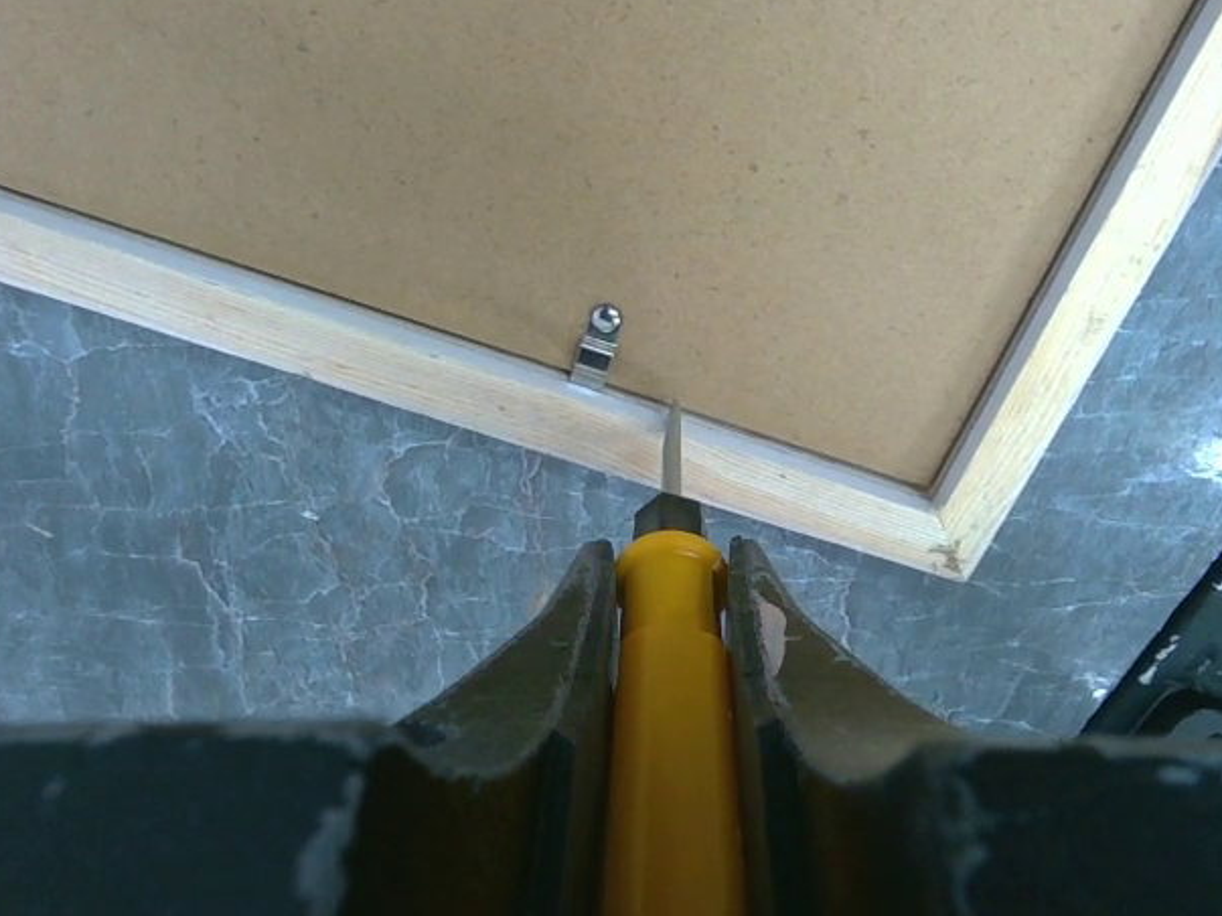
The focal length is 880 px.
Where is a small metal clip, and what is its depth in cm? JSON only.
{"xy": [598, 345], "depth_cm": 19.5}
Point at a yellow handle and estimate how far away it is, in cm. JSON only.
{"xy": [675, 842], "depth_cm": 8.4}
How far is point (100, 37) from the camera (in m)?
0.167
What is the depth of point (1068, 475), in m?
0.225
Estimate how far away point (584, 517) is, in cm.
22.8
